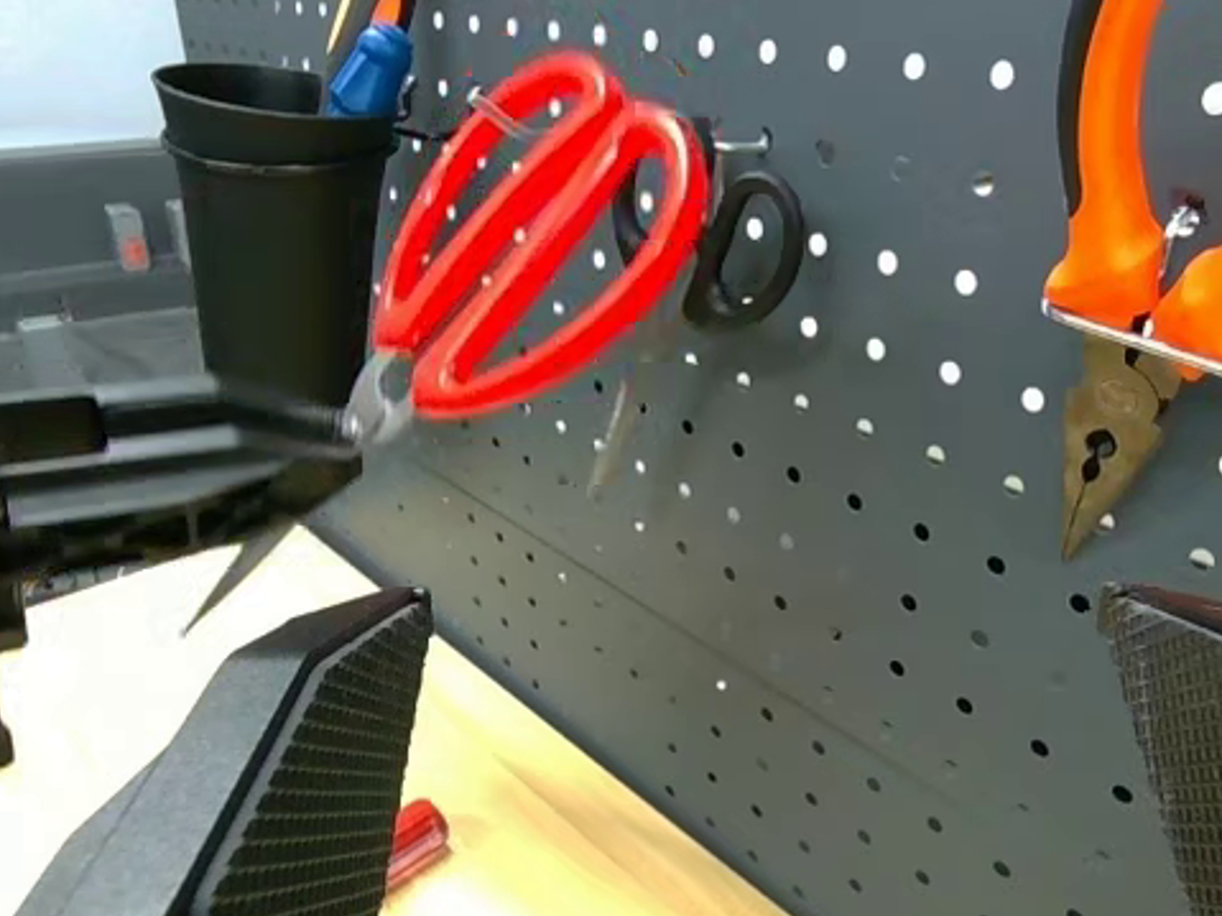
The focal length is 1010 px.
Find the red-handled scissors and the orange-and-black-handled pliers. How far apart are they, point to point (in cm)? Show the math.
Red-handled scissors: pixel (605, 131), depth ≈ 21.8 cm
Orange-and-black-handled pliers: pixel (1218, 320), depth ≈ 18.7 cm
Gap across the image ≈ 12.6 cm
Depth gap = 21.8 - 18.7 = 3.1 cm
Total distance = √(gap across the image² + depth gap²) = √(12.6² + 3.1²) = 13.0 cm
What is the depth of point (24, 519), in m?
0.184
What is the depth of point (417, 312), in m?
0.225
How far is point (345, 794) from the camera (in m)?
0.079
